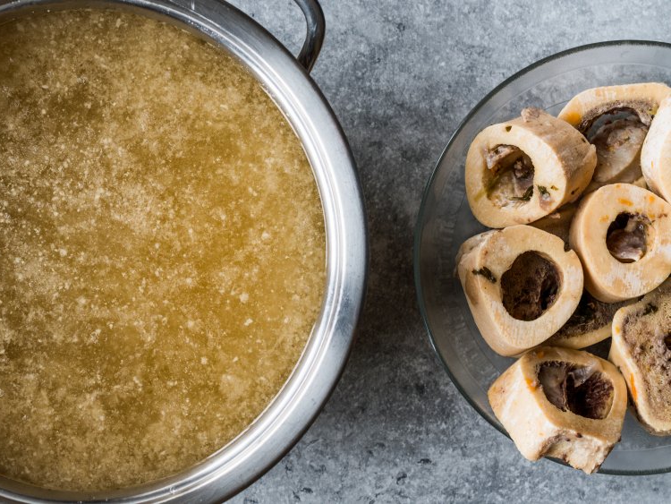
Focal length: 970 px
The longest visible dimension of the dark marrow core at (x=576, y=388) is 3.7 cm.
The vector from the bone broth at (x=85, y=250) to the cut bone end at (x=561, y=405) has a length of 22.5 cm.
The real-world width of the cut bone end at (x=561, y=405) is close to 5.9 cm.
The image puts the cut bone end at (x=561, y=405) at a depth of 43.2 cm.
